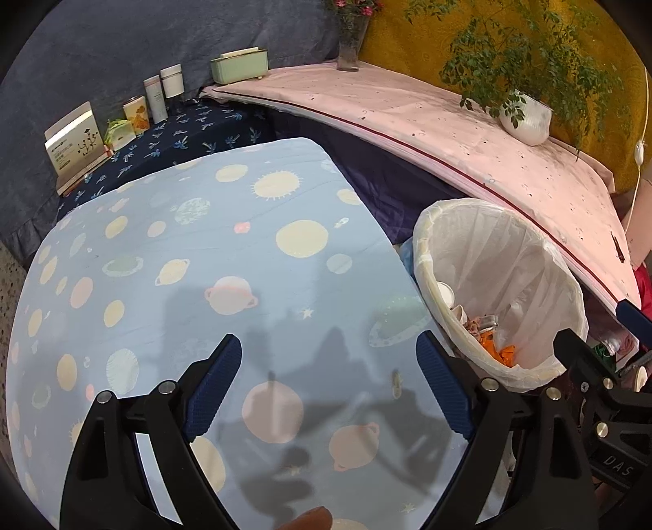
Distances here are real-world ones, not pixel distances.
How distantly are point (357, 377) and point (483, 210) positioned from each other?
0.284m

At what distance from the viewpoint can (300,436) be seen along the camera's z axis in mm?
148

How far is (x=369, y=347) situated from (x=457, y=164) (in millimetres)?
305

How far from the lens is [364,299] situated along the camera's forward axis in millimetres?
219

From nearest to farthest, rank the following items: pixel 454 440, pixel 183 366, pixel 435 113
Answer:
1. pixel 454 440
2. pixel 183 366
3. pixel 435 113

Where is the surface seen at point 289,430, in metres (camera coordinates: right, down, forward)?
(-0.027, 0.120, 0.151)

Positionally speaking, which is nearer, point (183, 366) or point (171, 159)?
point (183, 366)

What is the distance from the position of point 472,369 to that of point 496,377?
12.4cm

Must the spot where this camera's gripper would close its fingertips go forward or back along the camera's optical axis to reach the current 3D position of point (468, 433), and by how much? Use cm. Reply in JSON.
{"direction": "back", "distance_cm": 7.4}

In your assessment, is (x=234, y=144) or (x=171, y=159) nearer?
(x=171, y=159)

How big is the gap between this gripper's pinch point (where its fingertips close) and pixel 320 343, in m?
0.070

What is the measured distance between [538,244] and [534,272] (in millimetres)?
43

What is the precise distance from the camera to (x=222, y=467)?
0.127 meters

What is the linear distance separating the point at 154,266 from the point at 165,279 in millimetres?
30

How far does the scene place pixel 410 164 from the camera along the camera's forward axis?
49.6cm

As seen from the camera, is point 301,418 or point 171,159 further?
point 171,159

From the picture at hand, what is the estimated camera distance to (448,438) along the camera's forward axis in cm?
14.2

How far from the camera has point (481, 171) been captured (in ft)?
1.010

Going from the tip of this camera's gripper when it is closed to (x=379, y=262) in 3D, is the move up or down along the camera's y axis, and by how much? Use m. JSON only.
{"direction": "up", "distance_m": 0.037}

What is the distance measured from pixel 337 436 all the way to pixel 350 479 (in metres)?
0.037

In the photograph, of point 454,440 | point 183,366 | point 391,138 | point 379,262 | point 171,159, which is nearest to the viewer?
point 454,440

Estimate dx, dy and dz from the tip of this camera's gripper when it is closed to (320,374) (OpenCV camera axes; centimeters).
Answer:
(-0.5, 4.9, 4.8)

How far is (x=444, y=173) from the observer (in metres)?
0.342

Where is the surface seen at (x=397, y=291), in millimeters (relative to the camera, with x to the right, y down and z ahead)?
(65, 25, 225)

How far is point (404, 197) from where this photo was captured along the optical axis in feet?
2.028

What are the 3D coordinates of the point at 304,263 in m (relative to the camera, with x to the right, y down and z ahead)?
(-0.022, 0.000, 0.242)

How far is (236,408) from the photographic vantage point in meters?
0.158
